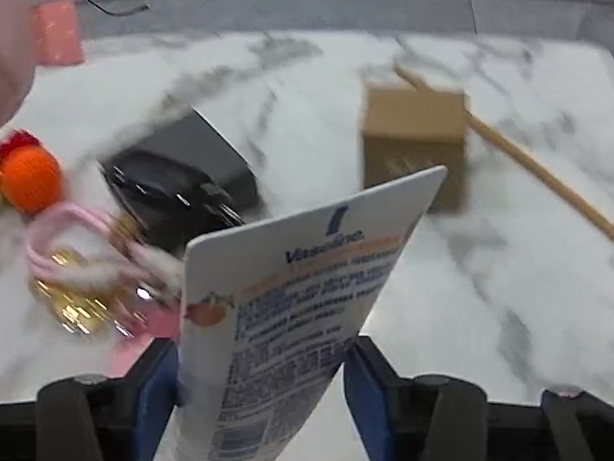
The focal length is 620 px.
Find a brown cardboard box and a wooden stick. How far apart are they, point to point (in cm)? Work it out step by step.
Brown cardboard box: pixel (411, 130), depth ≈ 31.4 cm
Wooden stick: pixel (533, 167), depth ≈ 35.6 cm
Gap in the image plane ≈ 9.2 cm
Depth gap = 35.6 - 31.4 = 4.2 cm
Distance = √(gap in the image plane² + depth gap²) = √(9.2² + 4.2²) = 10.1 cm
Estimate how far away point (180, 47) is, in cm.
50.9
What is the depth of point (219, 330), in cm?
10.7
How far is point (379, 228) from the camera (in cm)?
10.7
